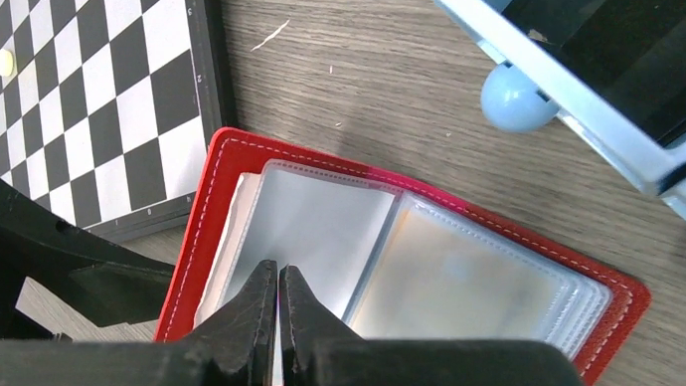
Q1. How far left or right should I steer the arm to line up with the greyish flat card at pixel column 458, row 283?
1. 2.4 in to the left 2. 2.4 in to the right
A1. 2

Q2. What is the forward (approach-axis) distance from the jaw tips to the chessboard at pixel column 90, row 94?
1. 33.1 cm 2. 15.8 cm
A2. 2

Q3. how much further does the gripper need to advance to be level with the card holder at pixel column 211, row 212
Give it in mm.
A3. 7 mm

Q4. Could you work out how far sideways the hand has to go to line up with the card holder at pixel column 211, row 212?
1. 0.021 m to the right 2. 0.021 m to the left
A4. 2

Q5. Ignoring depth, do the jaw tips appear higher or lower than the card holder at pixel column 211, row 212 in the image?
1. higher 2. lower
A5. 2

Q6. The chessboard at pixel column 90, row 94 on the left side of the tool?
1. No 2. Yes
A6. 2

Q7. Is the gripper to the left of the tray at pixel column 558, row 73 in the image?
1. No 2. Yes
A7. 2

